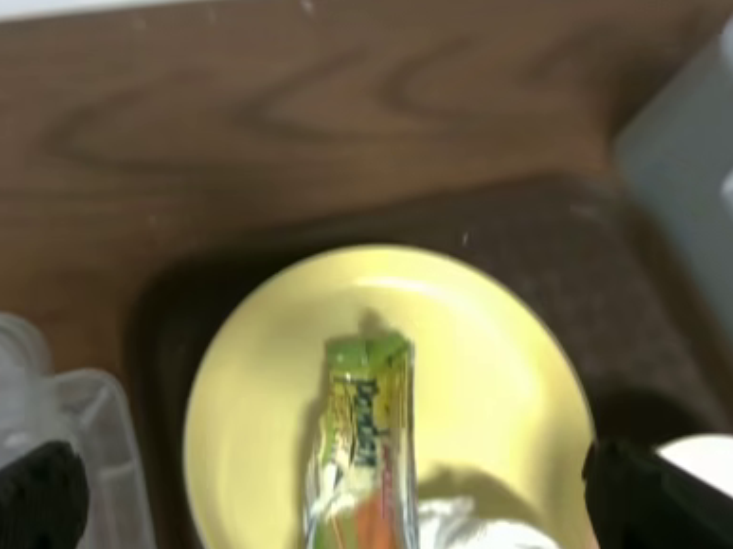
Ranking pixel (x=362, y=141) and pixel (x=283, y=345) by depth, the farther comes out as pixel (x=362, y=141).
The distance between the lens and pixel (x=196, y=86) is 36.5 centimeters.
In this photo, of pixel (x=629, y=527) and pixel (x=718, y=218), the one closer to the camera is pixel (x=629, y=527).
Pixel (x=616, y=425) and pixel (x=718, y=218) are 12.2 centimeters apart.
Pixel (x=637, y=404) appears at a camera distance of 32.4 centimeters.
